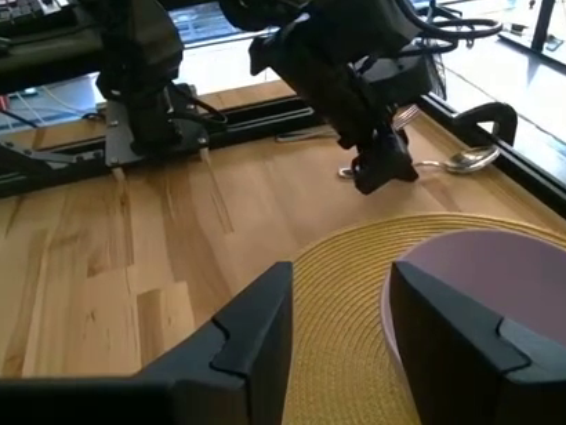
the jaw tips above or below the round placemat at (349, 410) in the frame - Above.
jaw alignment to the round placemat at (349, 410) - 1.8 cm right / 17.4 cm down.
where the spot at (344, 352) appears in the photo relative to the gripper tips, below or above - Below.
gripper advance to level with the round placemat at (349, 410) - 13.0 cm.
